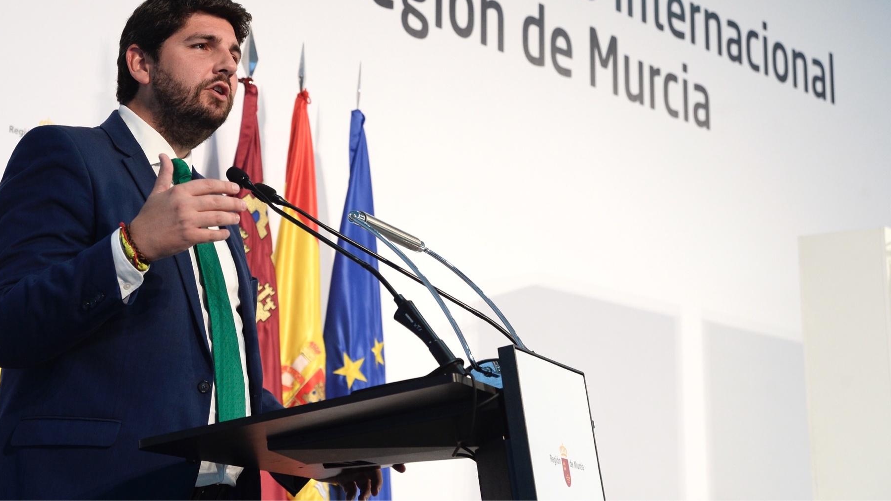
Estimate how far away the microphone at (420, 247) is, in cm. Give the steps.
Edges: (351, 215), (526, 347)
True span across the line of sight ≈ 40.1 cm
Apparent span = √((526 − 351)² + (347 − 215)²) = 219 px
Focal length ≈ 1080 px
Distance from the camera = focal length × true span ÷ apparent span = 1080 × 40.1 ÷ 219 = 197.8 cm
